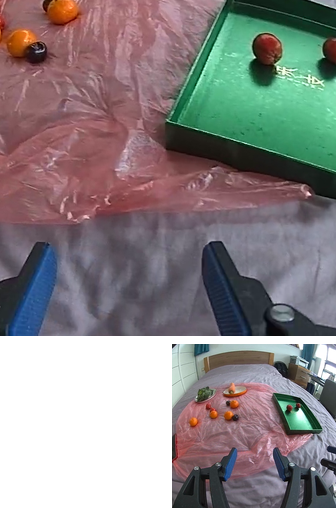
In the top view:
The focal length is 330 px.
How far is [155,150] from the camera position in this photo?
283mm

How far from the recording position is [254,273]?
0.214 metres

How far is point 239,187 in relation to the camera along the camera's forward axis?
0.806ft

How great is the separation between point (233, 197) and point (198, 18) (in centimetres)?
26.6

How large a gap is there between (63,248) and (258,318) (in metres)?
0.191

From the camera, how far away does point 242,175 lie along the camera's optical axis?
0.251 meters

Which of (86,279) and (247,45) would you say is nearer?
(86,279)

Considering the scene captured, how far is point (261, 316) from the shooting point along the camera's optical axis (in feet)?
0.264

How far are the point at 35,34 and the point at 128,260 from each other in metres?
0.358

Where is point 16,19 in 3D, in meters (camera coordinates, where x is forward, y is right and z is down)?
(0.454, -0.237, -0.239)

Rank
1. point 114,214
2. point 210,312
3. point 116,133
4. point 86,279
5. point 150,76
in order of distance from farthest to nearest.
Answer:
point 150,76 > point 116,133 > point 114,214 > point 86,279 > point 210,312

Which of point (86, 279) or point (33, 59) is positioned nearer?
point (86, 279)

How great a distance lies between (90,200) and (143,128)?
3.17 inches

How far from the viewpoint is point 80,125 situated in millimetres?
302

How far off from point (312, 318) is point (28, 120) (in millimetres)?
305

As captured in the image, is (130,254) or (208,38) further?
(208,38)

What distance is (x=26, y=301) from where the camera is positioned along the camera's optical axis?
0.270 ft

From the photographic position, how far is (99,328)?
0.673 feet

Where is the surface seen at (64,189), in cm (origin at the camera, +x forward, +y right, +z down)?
(25.9, -8.3, 1.8)

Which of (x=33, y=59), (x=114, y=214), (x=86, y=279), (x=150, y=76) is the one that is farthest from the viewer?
(x=33, y=59)

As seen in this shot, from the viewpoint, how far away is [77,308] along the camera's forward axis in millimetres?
214

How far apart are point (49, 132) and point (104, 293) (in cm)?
16.0

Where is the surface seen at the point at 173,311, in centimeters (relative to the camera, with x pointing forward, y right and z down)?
(20.8, 0.6, 9.5)
